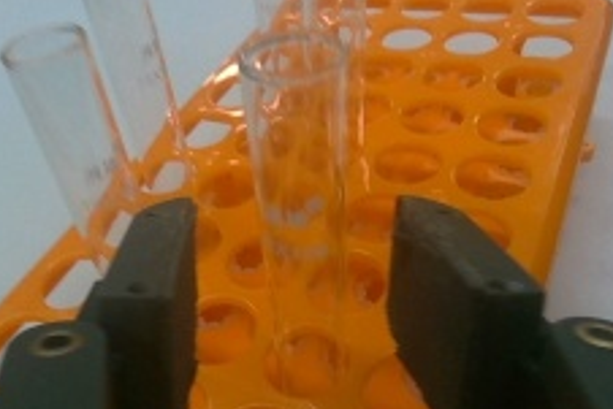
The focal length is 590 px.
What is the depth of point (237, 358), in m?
0.128
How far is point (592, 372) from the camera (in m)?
0.064
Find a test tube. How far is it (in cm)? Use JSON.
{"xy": [47, 58], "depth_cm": 9.8}
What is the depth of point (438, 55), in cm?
19.5
